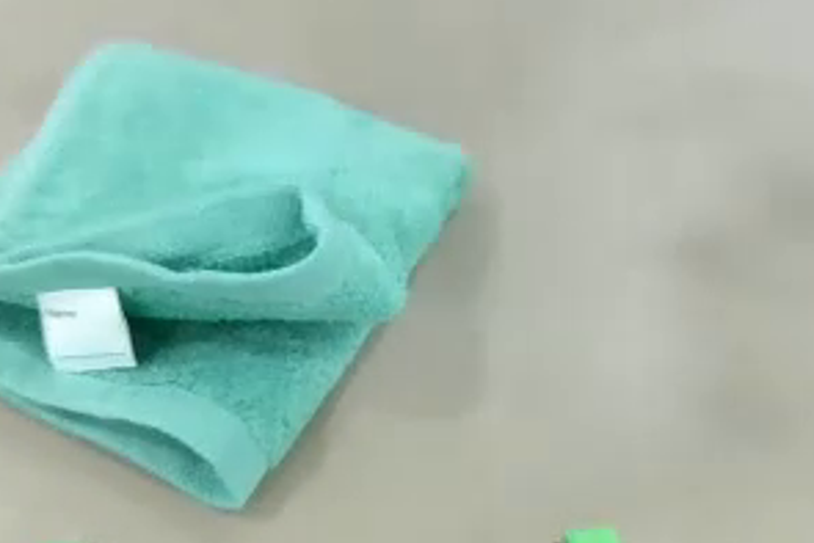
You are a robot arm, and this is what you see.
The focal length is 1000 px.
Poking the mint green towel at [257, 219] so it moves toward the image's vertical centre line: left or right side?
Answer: Left
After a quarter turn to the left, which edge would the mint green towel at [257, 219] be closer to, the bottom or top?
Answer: Bottom
